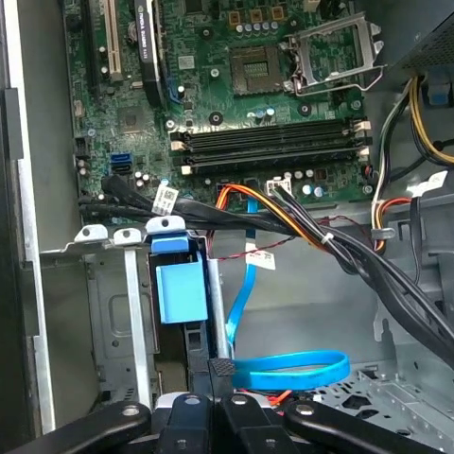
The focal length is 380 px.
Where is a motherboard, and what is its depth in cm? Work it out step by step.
Location: (185, 103)
Edge pixels: (72, 102), (361, 102)
Size in pixels = 361 − 72 = 289 px
True size ≈ 24.1 cm
Depth = focal length × true size / size in pixels = 380 × 24.1 / 289 = 31.7 cm
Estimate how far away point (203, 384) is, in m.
0.145
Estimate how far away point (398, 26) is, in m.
0.266
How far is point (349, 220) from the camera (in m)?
0.316
